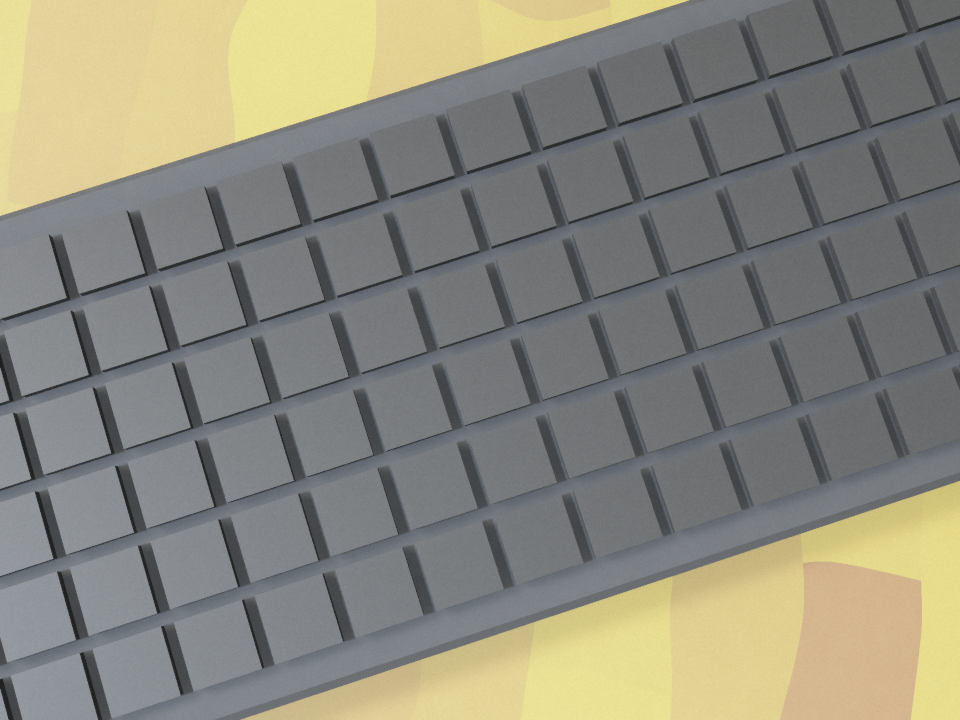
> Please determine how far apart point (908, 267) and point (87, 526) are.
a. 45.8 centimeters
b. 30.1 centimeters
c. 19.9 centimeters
c
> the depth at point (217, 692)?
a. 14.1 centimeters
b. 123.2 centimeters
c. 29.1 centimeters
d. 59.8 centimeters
c
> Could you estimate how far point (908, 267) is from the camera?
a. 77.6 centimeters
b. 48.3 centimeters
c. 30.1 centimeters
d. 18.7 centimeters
c
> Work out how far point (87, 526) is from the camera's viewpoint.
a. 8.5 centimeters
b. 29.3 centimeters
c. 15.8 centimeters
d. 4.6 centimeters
b
